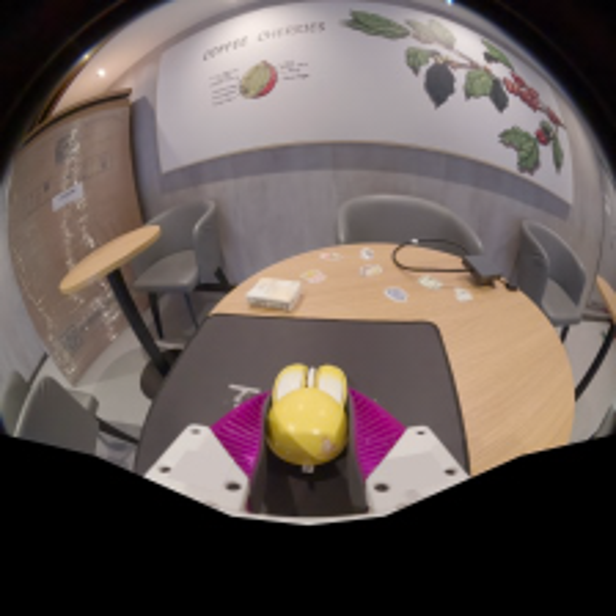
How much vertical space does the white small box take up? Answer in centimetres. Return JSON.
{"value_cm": 1.7}
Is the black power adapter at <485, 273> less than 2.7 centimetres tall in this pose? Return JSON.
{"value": false}
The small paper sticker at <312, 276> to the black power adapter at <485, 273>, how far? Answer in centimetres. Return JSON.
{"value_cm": 29.5}
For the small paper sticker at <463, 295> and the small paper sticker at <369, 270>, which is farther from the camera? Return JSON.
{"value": "small paper sticker at <369, 270>"}
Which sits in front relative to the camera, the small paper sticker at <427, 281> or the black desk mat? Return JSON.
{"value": "black desk mat"}
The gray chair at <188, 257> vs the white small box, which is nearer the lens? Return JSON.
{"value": "white small box"}
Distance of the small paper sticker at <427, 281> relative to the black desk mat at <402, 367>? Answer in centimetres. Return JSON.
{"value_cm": 19.4}
